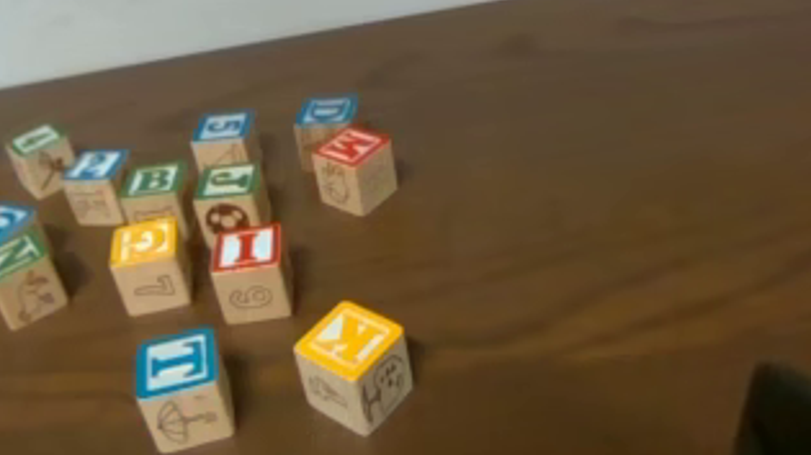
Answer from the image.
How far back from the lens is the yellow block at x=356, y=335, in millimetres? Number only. 302
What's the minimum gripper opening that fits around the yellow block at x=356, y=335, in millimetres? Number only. 27
